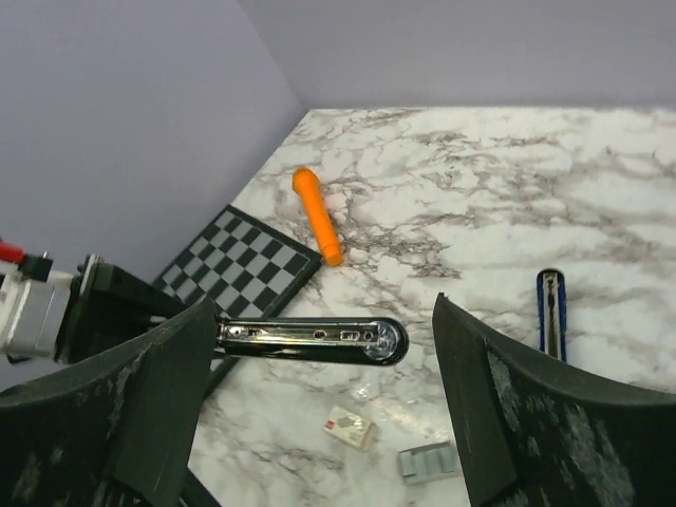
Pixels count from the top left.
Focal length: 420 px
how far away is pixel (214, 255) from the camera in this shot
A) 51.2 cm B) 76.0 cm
B)
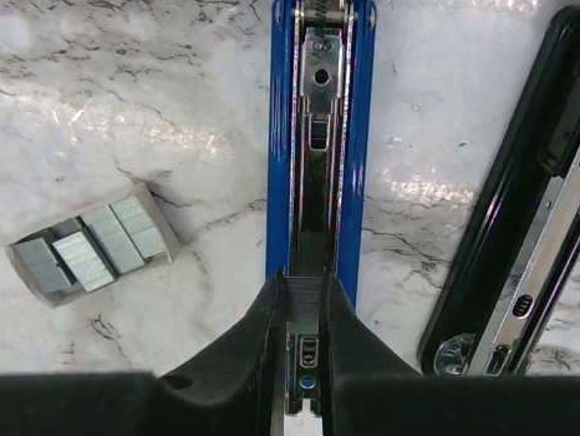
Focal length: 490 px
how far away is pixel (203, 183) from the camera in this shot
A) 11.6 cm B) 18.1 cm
B)
